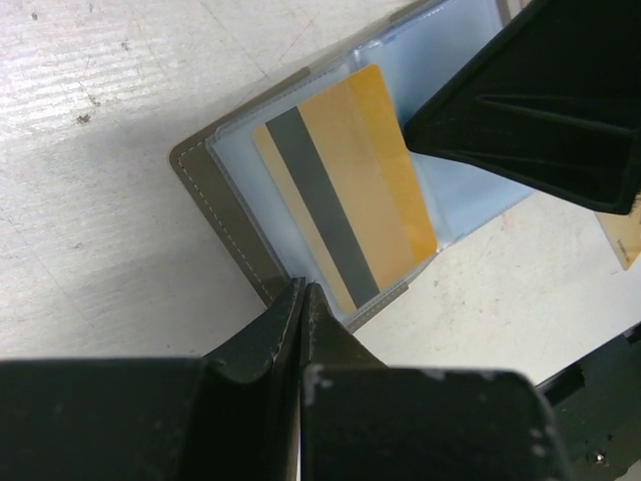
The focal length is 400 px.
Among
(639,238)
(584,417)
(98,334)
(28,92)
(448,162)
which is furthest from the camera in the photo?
(584,417)

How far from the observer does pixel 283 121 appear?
0.439 feet

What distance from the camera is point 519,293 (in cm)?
22.8

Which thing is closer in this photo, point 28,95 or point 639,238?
point 28,95

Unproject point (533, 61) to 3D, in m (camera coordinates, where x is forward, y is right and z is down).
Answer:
(0.109, 0.060, -0.051)

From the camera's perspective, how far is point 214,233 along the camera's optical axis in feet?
0.478

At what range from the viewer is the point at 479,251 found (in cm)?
20.6

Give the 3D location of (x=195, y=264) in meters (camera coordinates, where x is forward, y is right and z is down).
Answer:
(0.145, -0.045, 0.007)

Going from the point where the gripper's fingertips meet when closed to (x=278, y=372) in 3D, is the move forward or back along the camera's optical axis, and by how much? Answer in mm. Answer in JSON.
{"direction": "back", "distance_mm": 81}

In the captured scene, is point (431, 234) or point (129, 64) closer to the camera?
point (129, 64)

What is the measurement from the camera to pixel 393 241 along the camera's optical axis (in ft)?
0.532

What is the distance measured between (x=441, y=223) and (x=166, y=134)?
0.386 feet

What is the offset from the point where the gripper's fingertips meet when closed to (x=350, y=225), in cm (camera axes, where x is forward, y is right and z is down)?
(0.4, 1.7, -2.4)

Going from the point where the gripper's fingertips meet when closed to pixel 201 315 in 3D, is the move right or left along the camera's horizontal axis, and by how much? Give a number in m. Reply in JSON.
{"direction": "left", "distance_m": 0.040}

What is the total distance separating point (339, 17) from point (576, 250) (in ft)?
0.657

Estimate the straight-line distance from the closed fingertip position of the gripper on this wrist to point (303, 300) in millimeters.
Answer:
27

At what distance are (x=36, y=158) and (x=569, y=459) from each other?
1.265 ft

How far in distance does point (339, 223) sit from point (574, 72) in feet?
0.282

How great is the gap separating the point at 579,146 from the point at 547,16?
0.122 ft

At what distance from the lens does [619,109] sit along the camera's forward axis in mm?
102

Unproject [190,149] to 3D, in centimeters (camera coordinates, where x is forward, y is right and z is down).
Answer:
(13.4, -4.4, -3.3)

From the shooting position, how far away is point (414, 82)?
15.5cm

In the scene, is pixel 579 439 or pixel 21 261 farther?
pixel 579 439

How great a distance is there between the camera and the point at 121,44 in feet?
0.392

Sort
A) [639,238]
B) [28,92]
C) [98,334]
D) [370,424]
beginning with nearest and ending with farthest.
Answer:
[370,424] < [28,92] < [98,334] < [639,238]

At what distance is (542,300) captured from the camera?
9.42 inches
